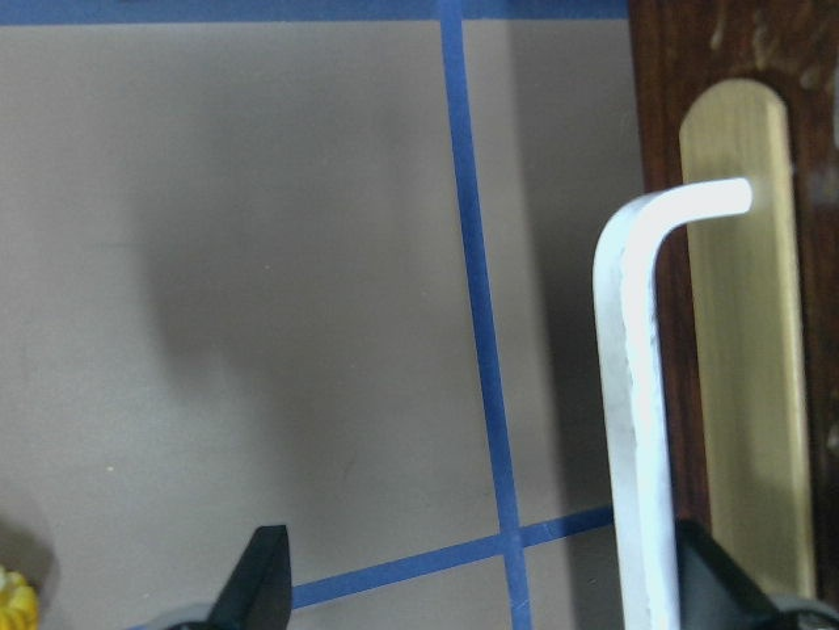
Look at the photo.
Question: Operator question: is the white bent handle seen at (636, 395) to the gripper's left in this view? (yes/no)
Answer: no

